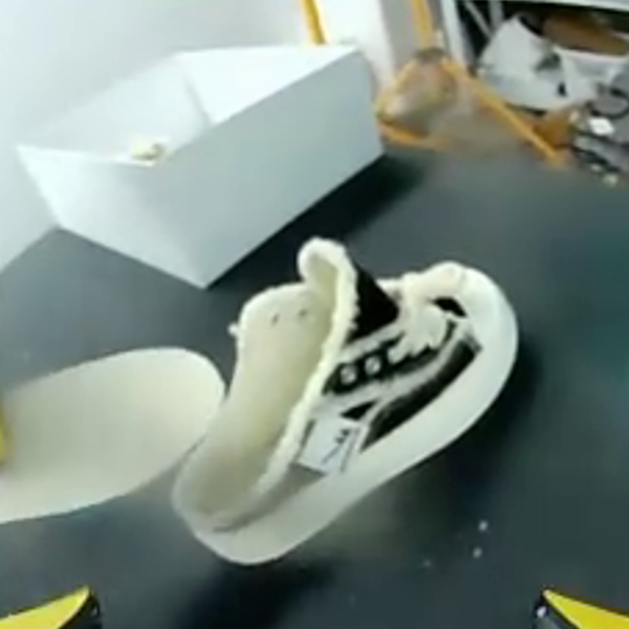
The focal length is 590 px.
Measured along its longest side, the sneaker is about 9 inches.
To fit around the sneaker, the fingers should spread 6 inches.
In the real scene, the insole at column 56, row 430 and the sneaker at column 356, row 394 are separated by 6 inches, point to point.
